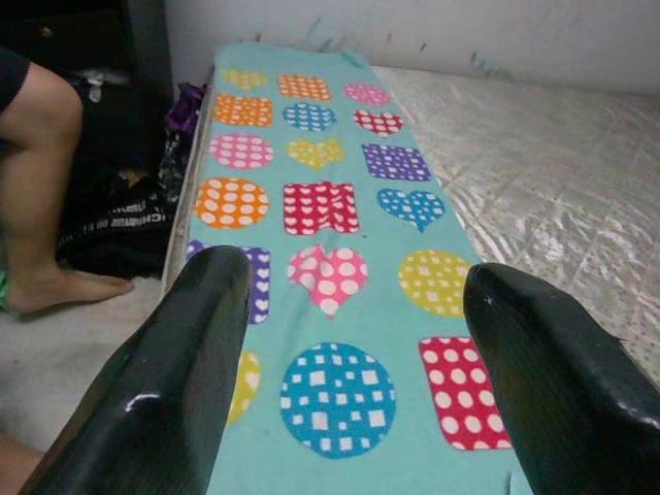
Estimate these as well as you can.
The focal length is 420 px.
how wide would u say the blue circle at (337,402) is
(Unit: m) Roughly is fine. 0.13 m or so.
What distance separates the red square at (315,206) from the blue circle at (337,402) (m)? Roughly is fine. I get 0.35 m.
